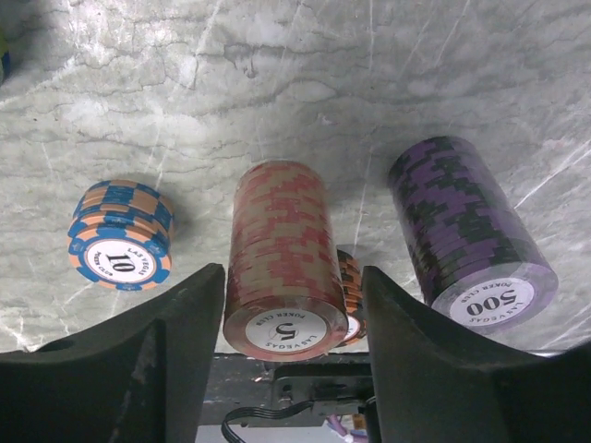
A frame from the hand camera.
> How far from the surface at column 240, row 322 is the surface at column 115, row 80?
A. 9.1 centimetres
B. 4.9 centimetres
A.
> i need the depth for the surface at column 375, row 115
A. 9.2 centimetres
B. 15.0 centimetres
B.
> In terms of distance to the camera, which is greater: the surface at column 289, row 46 or the surface at column 342, row 157?
A. the surface at column 342, row 157
B. the surface at column 289, row 46
A.
